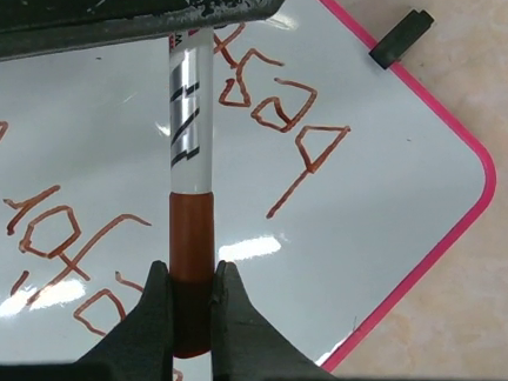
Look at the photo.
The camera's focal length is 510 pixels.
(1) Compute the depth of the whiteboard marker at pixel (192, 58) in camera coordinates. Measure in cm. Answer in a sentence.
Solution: The distance between the lens and the whiteboard marker is 11.2 centimeters.
